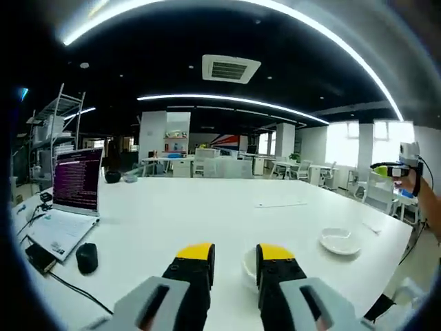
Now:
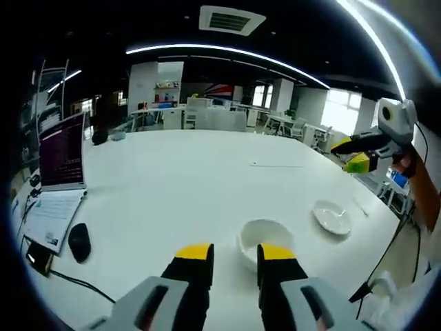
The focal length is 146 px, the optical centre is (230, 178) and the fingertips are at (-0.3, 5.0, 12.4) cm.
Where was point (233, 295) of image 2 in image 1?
[236, 314]
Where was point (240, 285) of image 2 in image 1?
[242, 306]
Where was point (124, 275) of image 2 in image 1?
[126, 290]
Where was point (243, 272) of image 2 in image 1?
[245, 293]
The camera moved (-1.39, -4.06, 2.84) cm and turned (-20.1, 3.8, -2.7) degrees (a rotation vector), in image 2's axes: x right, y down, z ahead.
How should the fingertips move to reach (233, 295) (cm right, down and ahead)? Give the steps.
In image 1: (236, 314)
Lens distortion: too large to triangulate
Depth by eye: about 18.1 cm
Right of the camera: about 0.5 cm
Down from the camera: about 19.1 cm
Offset = (right, down, depth) - fingertips = (0.5, 19.1, 18.1) - (-0.3, 5.0, 12.4) = (0.8, 14.1, 5.7) cm
Is that point where the fingertips would close? no
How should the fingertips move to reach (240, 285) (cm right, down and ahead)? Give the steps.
In image 1: (242, 306)
Lens distortion: too large to triangulate
Depth by eye: about 19.7 cm
Right of the camera: about 1.6 cm
Down from the camera: about 18.1 cm
Offset = (right, down, depth) - fingertips = (1.6, 18.1, 19.7) - (-0.3, 5.0, 12.4) = (1.9, 13.1, 7.3) cm
Is that point where the fingertips would close? no
